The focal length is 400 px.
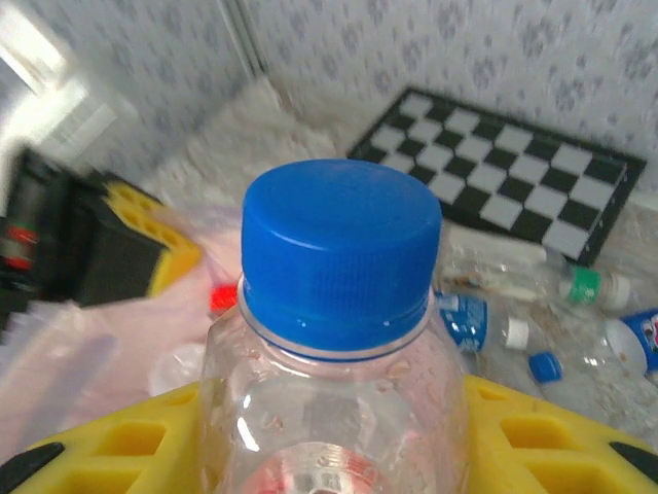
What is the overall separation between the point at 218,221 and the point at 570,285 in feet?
1.294

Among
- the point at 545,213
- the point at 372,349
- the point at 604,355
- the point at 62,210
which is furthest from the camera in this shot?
the point at 545,213

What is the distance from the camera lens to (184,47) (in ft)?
2.401

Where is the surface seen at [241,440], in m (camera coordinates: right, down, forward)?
(-0.015, 0.032, 0.067)

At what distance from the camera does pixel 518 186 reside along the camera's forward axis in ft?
1.719

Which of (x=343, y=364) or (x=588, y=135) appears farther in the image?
(x=588, y=135)

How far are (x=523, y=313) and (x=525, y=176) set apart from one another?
0.182m

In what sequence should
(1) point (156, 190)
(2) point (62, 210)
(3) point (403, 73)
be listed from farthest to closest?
(1) point (156, 190) → (3) point (403, 73) → (2) point (62, 210)

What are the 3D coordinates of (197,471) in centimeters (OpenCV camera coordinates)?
(-2.2, 3.8, 6.7)

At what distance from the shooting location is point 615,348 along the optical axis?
1.430ft

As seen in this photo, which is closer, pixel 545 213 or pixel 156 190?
pixel 545 213

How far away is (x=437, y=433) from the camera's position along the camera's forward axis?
0.221 ft

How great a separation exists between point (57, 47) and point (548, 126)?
1.936ft

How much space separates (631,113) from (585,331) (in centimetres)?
27.1

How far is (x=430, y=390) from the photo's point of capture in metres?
0.069

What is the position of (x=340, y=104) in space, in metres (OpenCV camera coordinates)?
(0.019, -0.263, 0.736)

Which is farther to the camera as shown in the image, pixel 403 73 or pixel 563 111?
pixel 403 73

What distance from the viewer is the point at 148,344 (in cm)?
28.1

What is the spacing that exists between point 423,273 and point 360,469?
0.032 meters

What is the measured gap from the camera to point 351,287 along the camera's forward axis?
0.186 ft

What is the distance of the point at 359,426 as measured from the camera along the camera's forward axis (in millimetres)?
64

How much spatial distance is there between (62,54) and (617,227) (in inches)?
23.44

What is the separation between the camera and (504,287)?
0.467m
